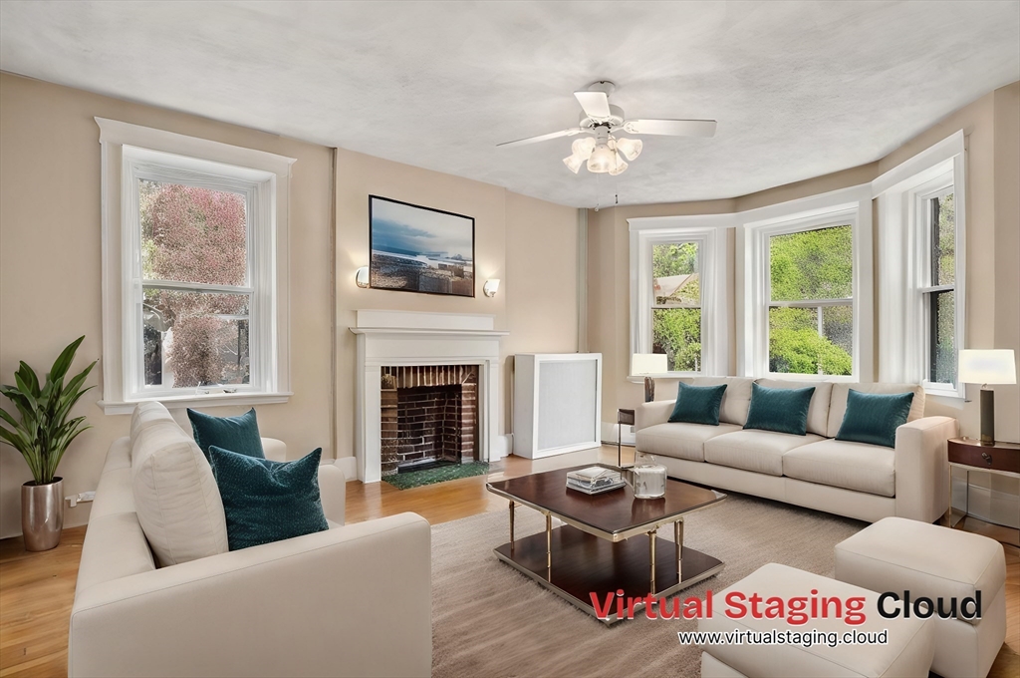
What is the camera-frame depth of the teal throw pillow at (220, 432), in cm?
231.4
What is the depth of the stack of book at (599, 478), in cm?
286.9
